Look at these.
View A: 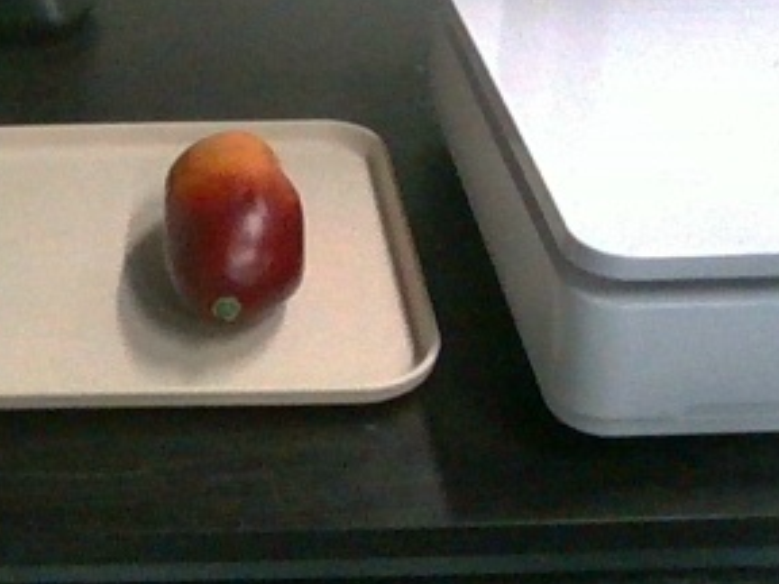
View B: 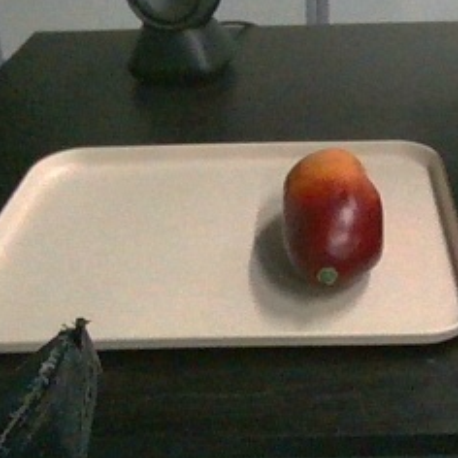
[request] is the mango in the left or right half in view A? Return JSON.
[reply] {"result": "left"}
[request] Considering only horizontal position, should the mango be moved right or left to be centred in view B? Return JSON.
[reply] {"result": "left"}
